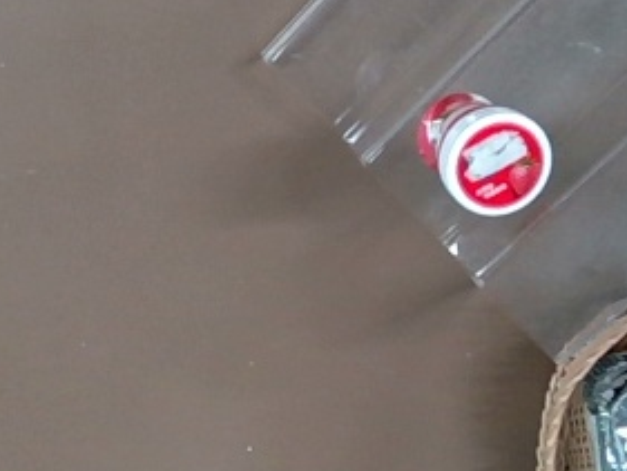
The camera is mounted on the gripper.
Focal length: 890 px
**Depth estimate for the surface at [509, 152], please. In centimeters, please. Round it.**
Roughly 44 centimeters

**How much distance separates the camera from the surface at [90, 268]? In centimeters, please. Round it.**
Roughly 62 centimeters

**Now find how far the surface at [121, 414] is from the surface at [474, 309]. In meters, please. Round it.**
Roughly 0.28 meters

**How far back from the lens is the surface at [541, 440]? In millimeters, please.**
Roughly 629 millimeters

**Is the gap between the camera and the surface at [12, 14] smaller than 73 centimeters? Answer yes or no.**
Yes

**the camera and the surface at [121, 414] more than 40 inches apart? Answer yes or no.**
No

